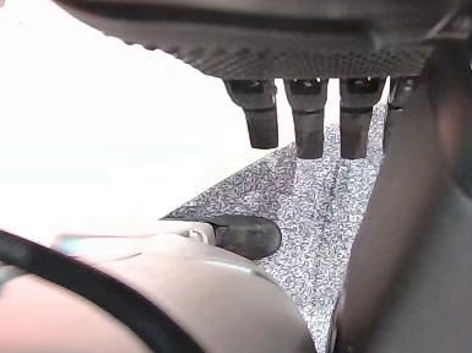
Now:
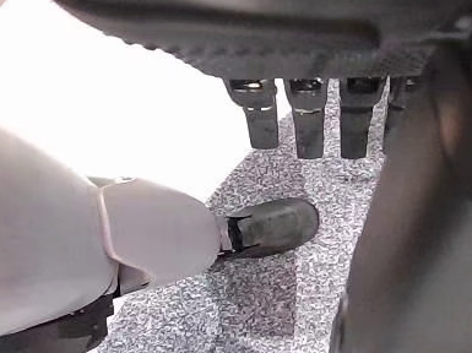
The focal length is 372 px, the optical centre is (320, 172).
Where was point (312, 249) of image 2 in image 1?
[266, 266]
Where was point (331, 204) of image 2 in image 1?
[295, 233]
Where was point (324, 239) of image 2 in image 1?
[279, 260]
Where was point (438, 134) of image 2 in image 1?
on the gripper
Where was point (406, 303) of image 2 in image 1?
on the gripper
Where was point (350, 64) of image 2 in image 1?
on the gripper
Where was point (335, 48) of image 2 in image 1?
on the gripper
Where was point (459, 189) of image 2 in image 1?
on the gripper
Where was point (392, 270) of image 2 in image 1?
on the gripper
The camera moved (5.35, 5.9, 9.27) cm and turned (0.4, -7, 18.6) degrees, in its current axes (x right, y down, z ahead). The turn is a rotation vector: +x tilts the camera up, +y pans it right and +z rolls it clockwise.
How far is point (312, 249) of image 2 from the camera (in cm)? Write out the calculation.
Same point in image 1: (266, 266)
Lens distortion: small
Without the rotation = (266, 266) rotated by (-0.4, 7, -18.6) degrees = (344, 273)
Disparity in x = 344 - 312 = 32 px
Pixels from centre = 344 - 320 = 24 px
Depth = (focal length * move right - pixels from centre * move ahead) / disparity = (372 * 5.35 - 24 * 9.27) / 32 = (1990.2 - 222.48) / 32 = 1767.72 / 32 = 55.2 cm
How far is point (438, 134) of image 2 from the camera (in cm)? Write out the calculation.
Same point in image 1: it moves with the camera, so can't triangulate
Estimated depth ~ 6.8 cm
